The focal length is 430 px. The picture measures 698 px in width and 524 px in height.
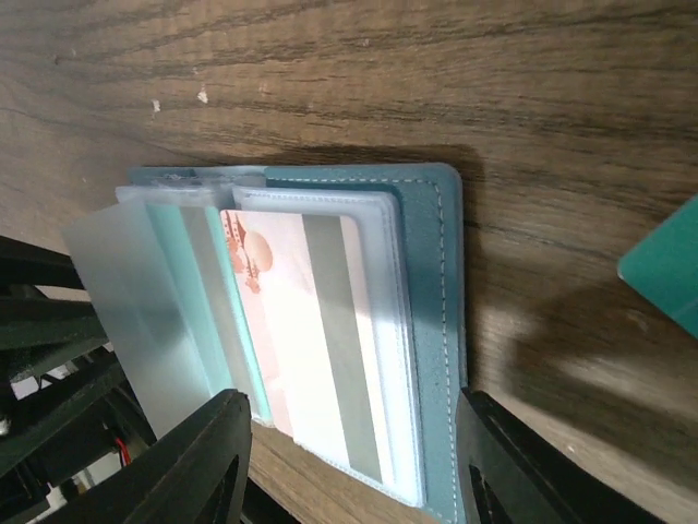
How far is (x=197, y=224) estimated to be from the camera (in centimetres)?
13.8

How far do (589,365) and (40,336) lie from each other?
162 mm

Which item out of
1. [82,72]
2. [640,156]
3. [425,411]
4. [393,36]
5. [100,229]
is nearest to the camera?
[640,156]

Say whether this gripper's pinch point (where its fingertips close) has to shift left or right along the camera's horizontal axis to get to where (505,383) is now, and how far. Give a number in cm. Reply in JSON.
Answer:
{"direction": "right", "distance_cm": 3.6}

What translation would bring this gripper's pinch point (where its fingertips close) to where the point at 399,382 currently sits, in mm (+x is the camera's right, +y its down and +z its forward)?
(12, -3, 14)

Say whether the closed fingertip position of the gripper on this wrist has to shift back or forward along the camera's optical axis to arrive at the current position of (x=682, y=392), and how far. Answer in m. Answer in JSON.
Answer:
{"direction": "back", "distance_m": 0.019}

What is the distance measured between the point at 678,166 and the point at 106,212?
0.503 ft

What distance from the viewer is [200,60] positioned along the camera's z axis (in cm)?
13.2

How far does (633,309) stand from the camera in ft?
0.250

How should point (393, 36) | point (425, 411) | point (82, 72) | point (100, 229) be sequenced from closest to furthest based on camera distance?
point (393, 36), point (425, 411), point (100, 229), point (82, 72)

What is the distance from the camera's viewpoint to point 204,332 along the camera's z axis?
16.4 cm

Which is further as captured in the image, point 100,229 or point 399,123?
point 100,229

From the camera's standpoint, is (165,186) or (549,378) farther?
(165,186)

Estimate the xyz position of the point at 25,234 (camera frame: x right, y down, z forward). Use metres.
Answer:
(-0.302, -0.026, 0.395)

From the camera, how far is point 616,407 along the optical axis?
0.278ft

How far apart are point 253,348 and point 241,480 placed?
0.057 m

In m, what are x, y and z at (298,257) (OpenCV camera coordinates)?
(-0.013, -0.001, 0.114)

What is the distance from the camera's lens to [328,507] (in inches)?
7.31

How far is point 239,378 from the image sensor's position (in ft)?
0.532

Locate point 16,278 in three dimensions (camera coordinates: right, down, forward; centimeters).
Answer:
(-13.3, 0.7, 17.0)

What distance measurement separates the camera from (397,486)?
0.412ft

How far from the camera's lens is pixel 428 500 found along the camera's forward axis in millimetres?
123

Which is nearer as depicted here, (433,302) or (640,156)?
(640,156)

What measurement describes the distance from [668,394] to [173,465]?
8.6 centimetres

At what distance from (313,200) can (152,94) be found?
0.097m

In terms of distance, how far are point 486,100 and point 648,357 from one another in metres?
0.056

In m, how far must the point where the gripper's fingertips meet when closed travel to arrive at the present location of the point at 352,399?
0.028
